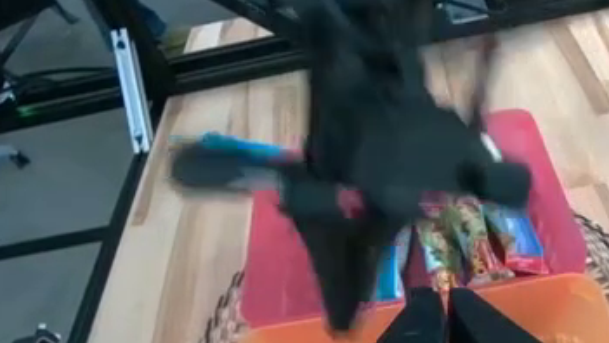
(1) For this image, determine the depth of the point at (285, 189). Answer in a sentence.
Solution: Relative to the camera, the point at (285, 189) sits at a depth of 0.27 m.
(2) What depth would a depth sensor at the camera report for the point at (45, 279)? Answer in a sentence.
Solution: The distance between the lens and the point at (45, 279) is 1.89 m.
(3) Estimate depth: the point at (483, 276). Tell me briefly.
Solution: The depth of the point at (483, 276) is 0.42 m.
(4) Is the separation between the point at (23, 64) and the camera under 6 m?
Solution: Yes.
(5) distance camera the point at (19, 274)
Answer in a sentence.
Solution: The distance between the lens and the point at (19, 274) is 1.95 m.
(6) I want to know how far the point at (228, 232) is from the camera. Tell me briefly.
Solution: The camera depth at the point at (228, 232) is 0.59 m.
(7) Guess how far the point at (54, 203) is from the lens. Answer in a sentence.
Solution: From where the picture was taken, the point at (54, 203) is about 2.19 m away.
